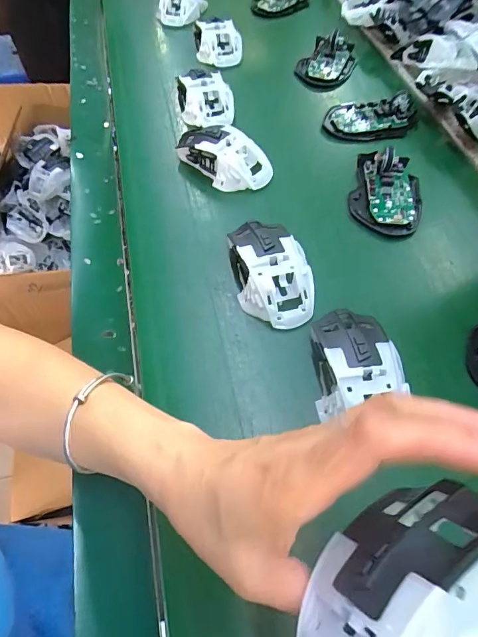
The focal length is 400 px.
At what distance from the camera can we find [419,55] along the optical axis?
1.738 ft

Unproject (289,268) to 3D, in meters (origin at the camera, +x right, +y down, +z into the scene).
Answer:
(0.043, -0.043, 0.344)

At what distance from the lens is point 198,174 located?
18.14 inches

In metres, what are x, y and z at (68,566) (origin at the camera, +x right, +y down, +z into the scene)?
(-0.157, 0.229, 0.371)

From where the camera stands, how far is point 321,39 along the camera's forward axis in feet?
1.88

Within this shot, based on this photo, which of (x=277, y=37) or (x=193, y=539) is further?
(x=277, y=37)

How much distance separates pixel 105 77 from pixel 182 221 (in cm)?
27.9

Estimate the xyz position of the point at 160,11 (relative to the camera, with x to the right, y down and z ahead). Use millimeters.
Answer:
(-123, -484, 635)

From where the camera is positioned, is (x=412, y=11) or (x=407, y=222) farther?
(x=412, y=11)

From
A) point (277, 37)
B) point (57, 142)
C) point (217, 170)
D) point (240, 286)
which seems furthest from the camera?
point (57, 142)

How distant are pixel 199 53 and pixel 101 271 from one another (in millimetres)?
389

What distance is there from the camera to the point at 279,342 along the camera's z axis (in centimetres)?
34.0

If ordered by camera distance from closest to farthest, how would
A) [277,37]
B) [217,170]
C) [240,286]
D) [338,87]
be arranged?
[240,286], [217,170], [338,87], [277,37]

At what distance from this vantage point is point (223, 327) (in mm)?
346

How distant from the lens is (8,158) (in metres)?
0.94

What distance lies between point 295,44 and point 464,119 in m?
0.28

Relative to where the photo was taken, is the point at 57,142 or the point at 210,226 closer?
the point at 210,226

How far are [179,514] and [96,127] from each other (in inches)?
18.60

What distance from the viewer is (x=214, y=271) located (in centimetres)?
37.9

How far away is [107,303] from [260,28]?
1.806 ft

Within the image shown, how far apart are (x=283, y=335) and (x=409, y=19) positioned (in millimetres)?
507

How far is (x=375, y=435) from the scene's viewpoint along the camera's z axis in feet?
0.46

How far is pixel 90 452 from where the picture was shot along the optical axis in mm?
237
